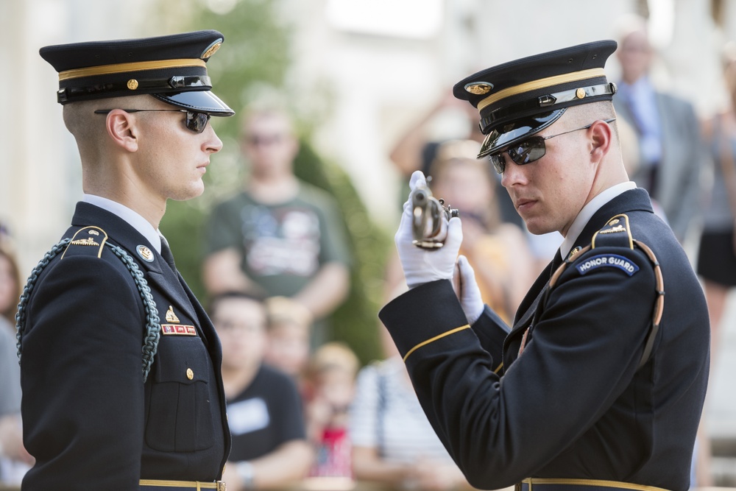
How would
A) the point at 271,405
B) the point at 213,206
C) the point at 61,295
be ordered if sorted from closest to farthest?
the point at 61,295 → the point at 271,405 → the point at 213,206

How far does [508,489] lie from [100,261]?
6376 mm

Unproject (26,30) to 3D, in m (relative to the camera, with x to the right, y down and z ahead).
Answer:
(-4.12, -2.60, 26.72)

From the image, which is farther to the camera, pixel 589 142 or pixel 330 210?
pixel 330 210

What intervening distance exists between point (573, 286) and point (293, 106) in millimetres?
41543

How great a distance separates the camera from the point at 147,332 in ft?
19.0

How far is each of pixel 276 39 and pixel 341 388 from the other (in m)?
33.1

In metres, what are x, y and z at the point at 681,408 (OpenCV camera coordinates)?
(0.82, 0.43, 5.80)

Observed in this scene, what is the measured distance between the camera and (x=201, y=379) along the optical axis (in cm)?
604

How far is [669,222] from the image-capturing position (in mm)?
13539

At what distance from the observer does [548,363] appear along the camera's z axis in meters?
5.59

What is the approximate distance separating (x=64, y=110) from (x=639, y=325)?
1.83 meters

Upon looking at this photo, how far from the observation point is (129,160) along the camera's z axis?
620 cm

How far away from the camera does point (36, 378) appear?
5516 millimetres

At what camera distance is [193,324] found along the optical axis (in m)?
6.21

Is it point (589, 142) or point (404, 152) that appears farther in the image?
point (404, 152)

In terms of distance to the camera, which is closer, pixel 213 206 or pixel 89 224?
pixel 89 224

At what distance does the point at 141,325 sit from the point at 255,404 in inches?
248

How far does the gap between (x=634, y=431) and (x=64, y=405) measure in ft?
4.79

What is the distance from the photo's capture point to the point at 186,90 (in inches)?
248

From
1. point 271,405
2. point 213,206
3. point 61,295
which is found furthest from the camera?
point 213,206

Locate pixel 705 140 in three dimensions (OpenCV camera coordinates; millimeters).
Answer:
(2143, -664, 14039)

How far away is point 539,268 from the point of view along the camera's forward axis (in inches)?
547
